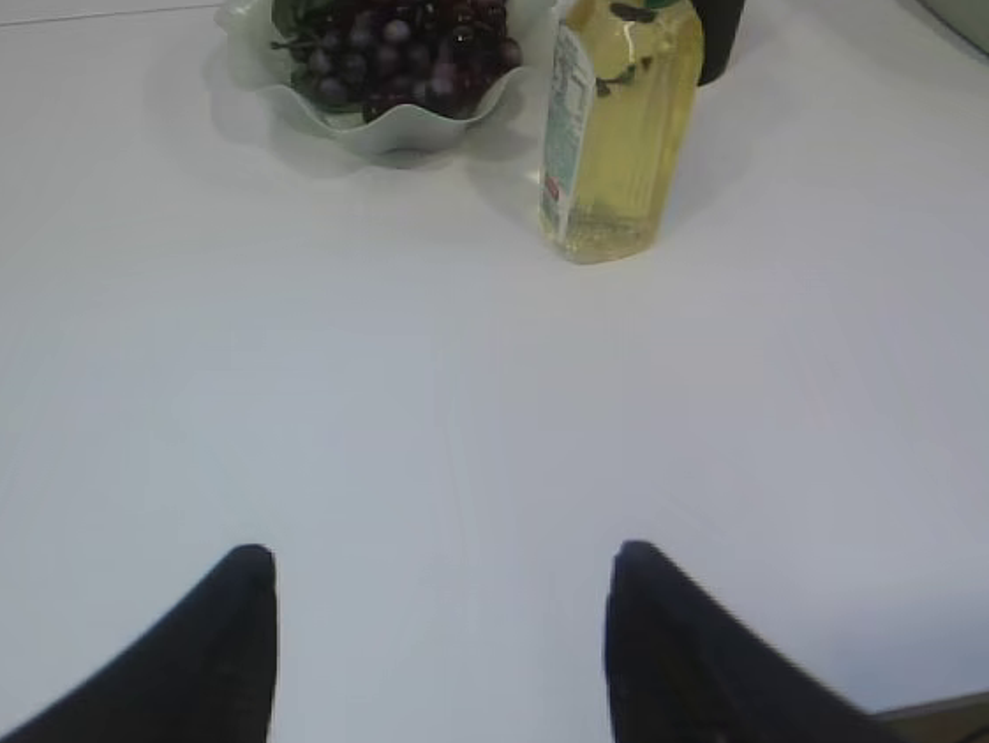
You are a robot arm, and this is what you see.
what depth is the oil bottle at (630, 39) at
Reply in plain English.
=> From the lens, the oil bottle is about 39.5 centimeters away.
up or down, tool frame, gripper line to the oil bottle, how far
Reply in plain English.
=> The tool-frame vertical offset from the gripper line to the oil bottle comes out to 7.2 centimeters up.
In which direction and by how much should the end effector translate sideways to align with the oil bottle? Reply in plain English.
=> For the fingers to line up with the oil bottle, the hand should shift 8.8 centimeters to the right.
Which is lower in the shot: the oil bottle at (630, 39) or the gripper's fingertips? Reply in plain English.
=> In the shot, the gripper's fingertips appear lower than the oil bottle at (630, 39).
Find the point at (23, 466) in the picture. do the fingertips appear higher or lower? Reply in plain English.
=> The fingertips are lower in the picture.
